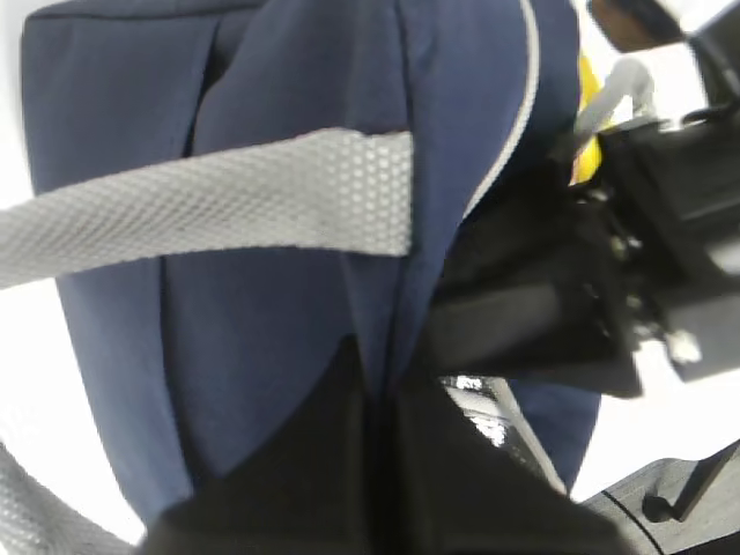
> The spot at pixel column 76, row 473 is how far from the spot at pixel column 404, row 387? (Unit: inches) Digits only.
11.2
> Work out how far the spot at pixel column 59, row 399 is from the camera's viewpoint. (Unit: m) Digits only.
0.299
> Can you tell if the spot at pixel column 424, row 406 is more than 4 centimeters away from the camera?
Yes
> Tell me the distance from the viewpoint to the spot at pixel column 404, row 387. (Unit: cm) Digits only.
9.4
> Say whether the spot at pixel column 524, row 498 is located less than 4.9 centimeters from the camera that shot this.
No
